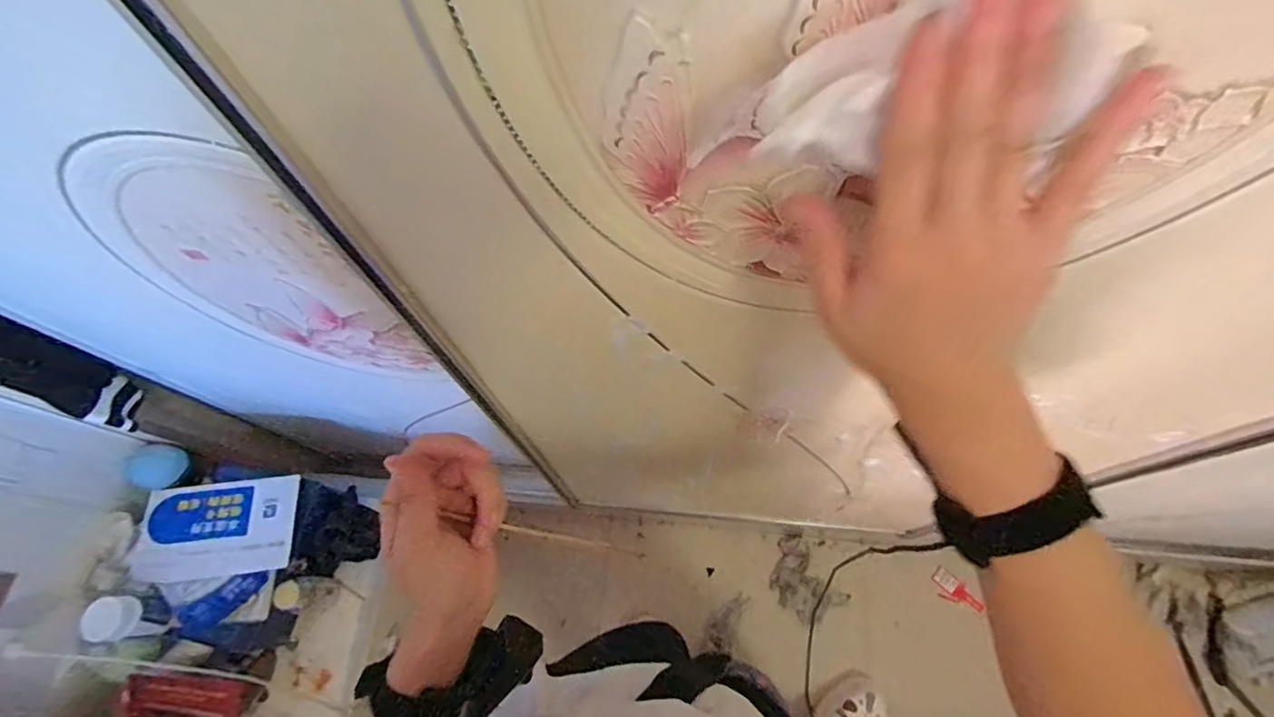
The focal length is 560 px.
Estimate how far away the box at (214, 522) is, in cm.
79.8
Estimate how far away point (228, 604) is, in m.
0.75
